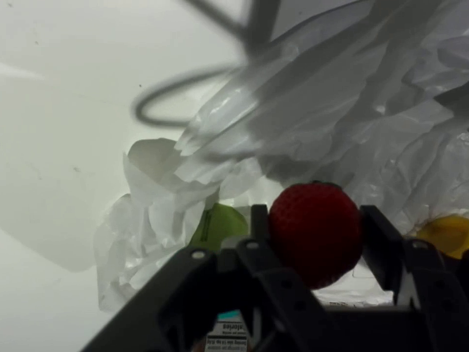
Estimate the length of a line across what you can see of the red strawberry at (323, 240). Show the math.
Actual span ≈ 4.4 cm
Opposite edges: (285, 190), (347, 270)
Span in pixels = sqrt((347 - 285)^2 + (270 - 190)^2) = 101 px
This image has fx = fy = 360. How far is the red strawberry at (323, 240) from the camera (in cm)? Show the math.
Distance = focal length * actual span / span in pixels = 360 * 4.4 / 101 = 15.7 cm
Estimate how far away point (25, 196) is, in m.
0.24
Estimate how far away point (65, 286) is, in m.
0.30
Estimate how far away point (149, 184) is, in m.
0.17
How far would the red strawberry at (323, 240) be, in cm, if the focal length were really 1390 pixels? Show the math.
Distance = focal length * actual span / span in pixels = 1390 * 4.4 / 101 = 60.6 cm
